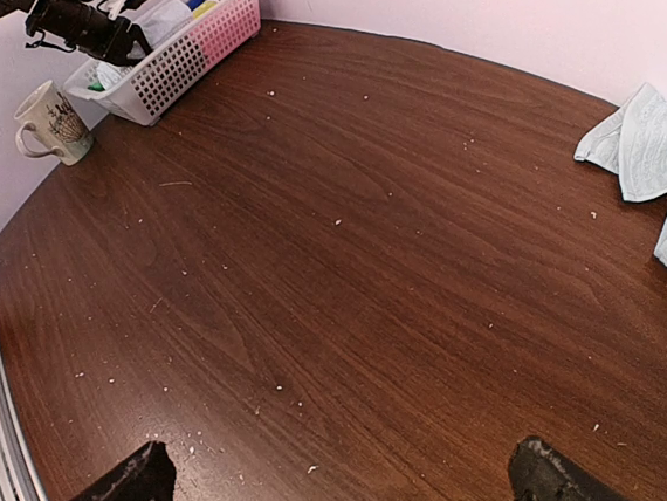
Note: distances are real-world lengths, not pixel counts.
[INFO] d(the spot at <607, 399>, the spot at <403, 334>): 15.7 cm
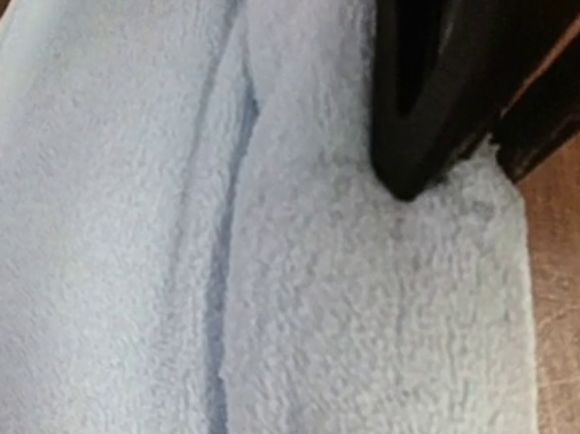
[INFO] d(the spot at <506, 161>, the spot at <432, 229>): 2.1 cm
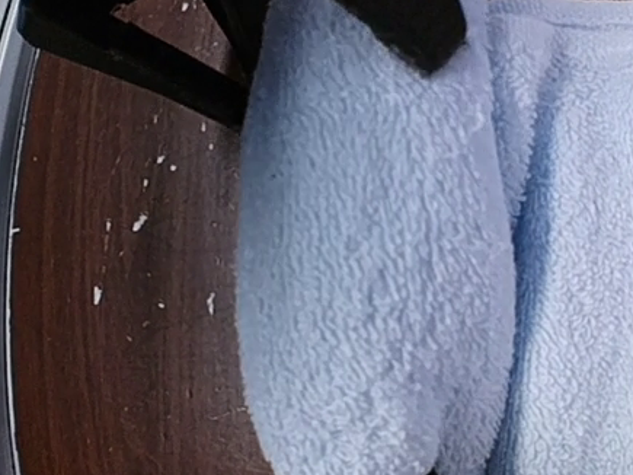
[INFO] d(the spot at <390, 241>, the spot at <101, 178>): 13.4 cm
